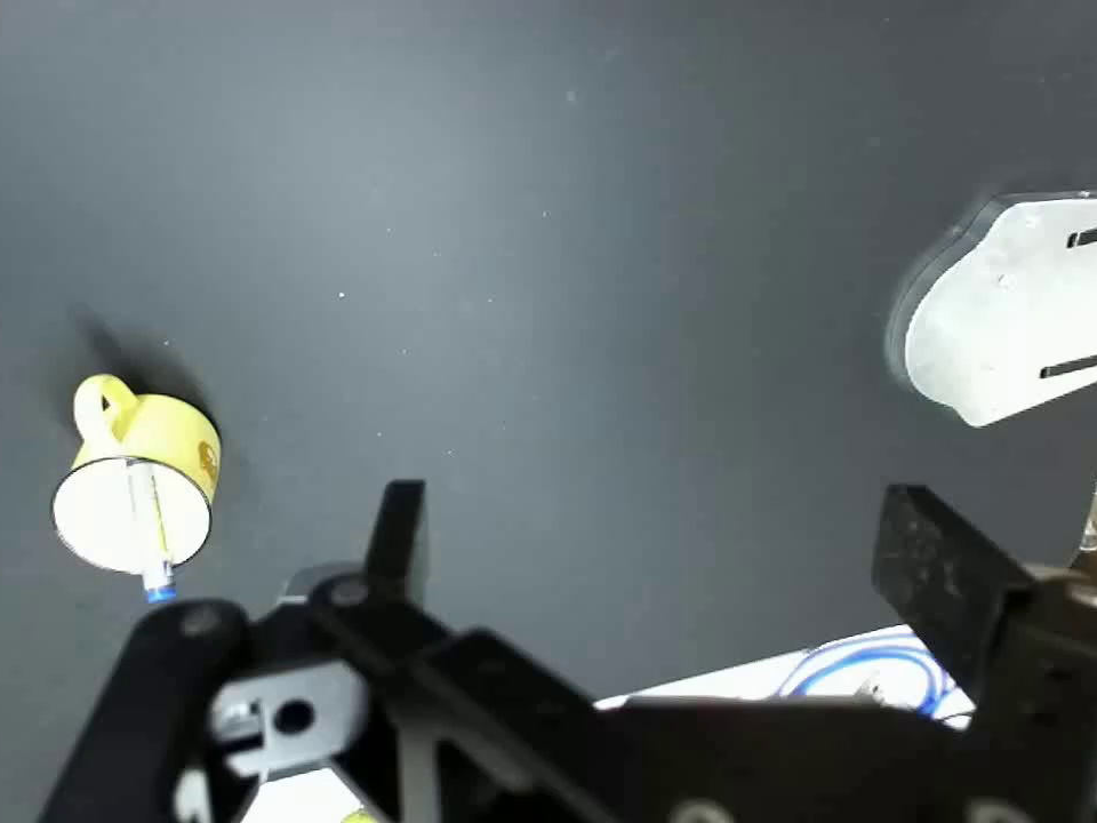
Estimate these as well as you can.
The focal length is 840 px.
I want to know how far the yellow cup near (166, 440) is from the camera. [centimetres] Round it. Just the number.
54
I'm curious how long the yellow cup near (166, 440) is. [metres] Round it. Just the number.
0.12
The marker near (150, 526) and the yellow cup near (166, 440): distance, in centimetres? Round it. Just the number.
6
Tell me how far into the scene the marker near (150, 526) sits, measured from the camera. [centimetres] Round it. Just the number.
54
